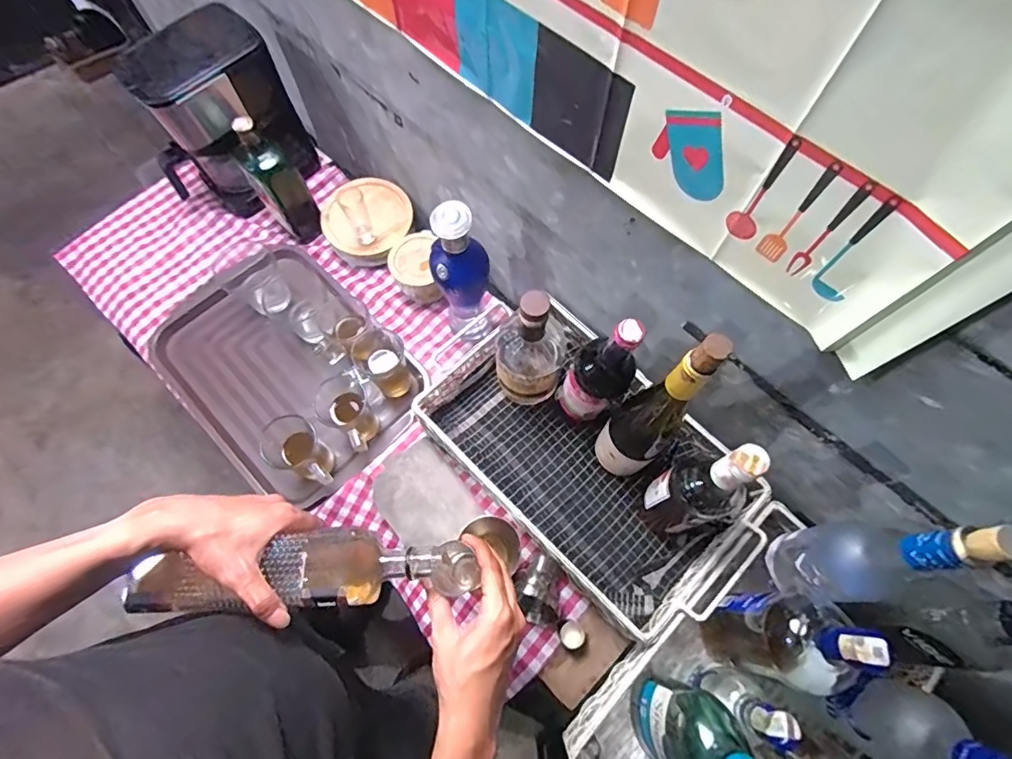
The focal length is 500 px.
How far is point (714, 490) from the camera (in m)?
0.530
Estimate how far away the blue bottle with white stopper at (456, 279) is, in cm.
72.1
